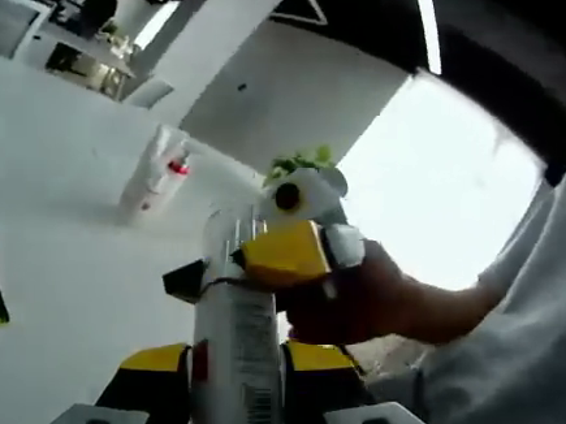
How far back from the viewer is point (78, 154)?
0.46 metres

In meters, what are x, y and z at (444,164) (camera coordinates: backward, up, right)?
(-2.409, 0.474, 1.637)

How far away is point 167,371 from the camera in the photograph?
7.4 cm

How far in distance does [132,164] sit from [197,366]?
656 mm

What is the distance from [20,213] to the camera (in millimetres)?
242

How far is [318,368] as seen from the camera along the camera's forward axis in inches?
3.22

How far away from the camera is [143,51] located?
249.3 centimetres

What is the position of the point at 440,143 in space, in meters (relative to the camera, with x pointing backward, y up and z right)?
(-2.447, 0.692, 1.638)

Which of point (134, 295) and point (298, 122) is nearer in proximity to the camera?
point (134, 295)

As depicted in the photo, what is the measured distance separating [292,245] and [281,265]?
0.01 metres

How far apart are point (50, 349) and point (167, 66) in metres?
2.98

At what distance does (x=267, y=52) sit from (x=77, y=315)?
155.11 inches

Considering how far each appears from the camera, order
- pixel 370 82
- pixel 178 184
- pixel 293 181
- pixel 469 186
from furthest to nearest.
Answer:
1. pixel 370 82
2. pixel 469 186
3. pixel 178 184
4. pixel 293 181

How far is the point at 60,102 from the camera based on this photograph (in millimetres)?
567

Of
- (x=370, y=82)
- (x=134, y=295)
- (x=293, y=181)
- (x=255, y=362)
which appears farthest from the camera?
(x=370, y=82)

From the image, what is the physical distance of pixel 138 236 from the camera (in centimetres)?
42.2

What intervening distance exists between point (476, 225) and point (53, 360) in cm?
291.2

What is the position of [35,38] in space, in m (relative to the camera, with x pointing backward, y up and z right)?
(-1.119, 1.375, -1.775)

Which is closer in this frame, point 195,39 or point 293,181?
point 293,181

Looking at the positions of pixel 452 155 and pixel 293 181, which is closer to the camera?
pixel 293 181

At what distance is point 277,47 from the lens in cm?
335.6

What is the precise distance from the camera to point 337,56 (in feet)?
9.91

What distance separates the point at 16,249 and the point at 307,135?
9.857 feet
